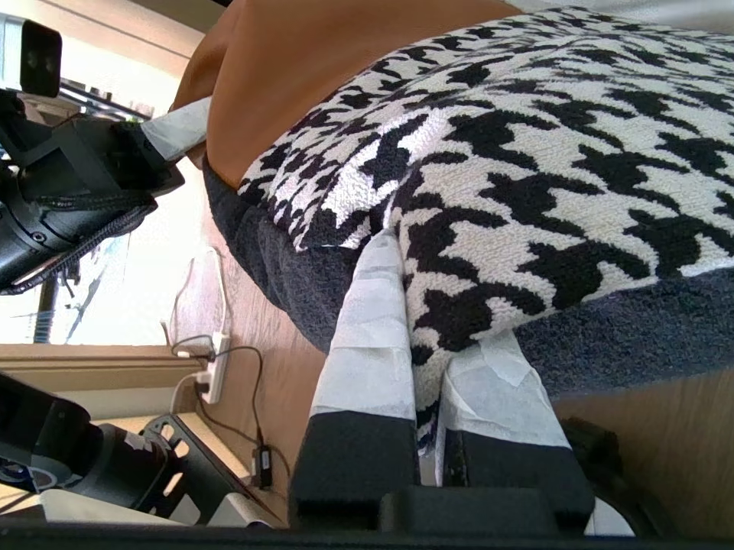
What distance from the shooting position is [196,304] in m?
1.836

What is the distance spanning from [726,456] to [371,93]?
1.937ft

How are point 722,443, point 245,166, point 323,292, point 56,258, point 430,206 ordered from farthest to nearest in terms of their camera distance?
point 722,443 → point 56,258 → point 245,166 → point 323,292 → point 430,206

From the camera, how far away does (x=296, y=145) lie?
213 mm

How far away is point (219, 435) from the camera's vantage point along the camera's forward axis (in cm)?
151.2

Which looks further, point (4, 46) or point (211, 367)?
point (211, 367)

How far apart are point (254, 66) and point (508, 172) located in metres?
0.175

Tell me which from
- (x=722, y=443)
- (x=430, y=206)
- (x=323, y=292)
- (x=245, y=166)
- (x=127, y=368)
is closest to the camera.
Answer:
(x=430, y=206)

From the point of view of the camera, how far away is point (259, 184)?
0.723 feet

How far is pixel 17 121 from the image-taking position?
0.299m

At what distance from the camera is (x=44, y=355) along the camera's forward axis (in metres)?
1.365

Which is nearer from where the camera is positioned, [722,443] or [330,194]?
[330,194]

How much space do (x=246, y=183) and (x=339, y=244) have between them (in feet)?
0.291

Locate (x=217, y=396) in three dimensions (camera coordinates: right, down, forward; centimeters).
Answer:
(-47.2, 38.6, 156.3)

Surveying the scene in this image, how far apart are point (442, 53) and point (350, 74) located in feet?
0.161

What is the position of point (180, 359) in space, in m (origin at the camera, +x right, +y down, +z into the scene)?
(-0.591, 0.269, 1.570)

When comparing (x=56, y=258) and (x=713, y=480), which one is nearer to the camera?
(x=56, y=258)

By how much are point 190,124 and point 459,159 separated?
22.2 centimetres

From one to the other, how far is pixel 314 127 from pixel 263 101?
1.97 inches

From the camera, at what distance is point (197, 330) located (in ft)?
5.850

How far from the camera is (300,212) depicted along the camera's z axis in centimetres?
18.0

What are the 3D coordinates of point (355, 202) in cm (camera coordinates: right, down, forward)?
(-0.3, -2.3, 15.3)

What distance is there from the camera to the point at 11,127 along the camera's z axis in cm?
29.8
